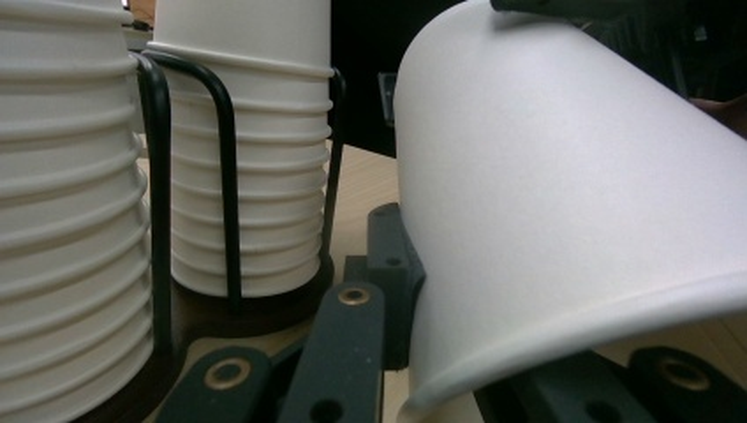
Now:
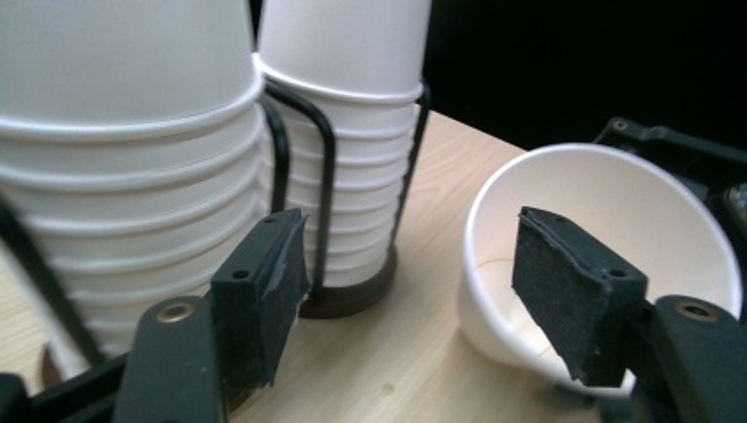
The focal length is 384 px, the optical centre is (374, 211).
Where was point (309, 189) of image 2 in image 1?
[207, 172]
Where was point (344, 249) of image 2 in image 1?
[261, 246]
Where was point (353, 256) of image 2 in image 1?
[274, 257]
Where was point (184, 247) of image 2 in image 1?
[4, 184]
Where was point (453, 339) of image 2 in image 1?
hidden
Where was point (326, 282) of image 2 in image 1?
[245, 291]
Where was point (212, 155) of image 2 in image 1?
[40, 64]
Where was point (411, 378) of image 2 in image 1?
hidden
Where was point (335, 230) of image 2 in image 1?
[246, 221]
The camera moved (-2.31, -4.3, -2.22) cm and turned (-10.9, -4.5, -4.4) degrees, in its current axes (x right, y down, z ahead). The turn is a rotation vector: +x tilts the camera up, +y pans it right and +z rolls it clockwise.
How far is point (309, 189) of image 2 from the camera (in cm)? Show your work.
Same point in image 1: (207, 172)
Lens distortion: small
Without the rotation = (207, 172) rotated by (10.9, 4.5, 4.4) degrees = (242, 86)
Parallax in y = 86 - 189 = -103 px
Pixels from centre = 86 - 211 = -125 px
Depth = (focal length × move down - pixels from centre × move ahead) / parallax = (384 × (-4.3) - (-125) × (-2.22)) / (-103) = (-1651.2 - 277.5) / (-103) = -1928.7 / (-103) = 18.7 cm
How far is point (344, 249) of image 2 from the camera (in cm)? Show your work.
Same point in image 1: (261, 246)
Lens distortion: small
Without the rotation = (261, 246) rotated by (10.9, 4.5, 4.4) degrees = (293, 165)
Parallax in y = 165 - 249 = -84 px
Pixels from centre = 165 - 211 = -46 px
Depth = (focal length × move down - pixels from centre × move ahead) / parallax = (384 × (-4.3) - (-46) × (-2.22)) / (-84) = (-1651.2 - 102.12) / (-84) = -1753.32 / (-84) = 20.9 cm
